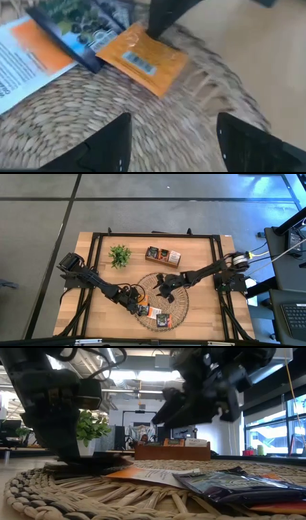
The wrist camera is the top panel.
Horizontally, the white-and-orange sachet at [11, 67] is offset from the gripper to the left.
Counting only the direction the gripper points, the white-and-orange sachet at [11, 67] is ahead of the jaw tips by 65 mm.
